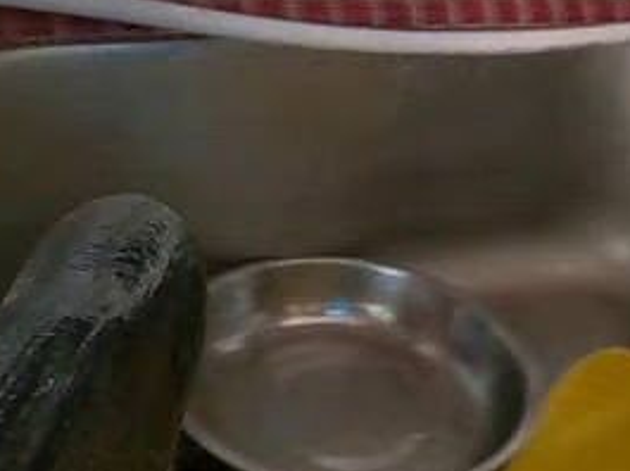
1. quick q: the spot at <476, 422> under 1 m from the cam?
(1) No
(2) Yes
2
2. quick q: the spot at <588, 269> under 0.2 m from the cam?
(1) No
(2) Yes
1
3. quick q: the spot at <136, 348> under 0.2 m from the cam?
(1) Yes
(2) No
1
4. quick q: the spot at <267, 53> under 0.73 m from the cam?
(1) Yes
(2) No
1
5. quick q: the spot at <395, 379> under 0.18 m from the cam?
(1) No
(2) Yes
1
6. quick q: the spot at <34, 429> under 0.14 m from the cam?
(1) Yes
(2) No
1
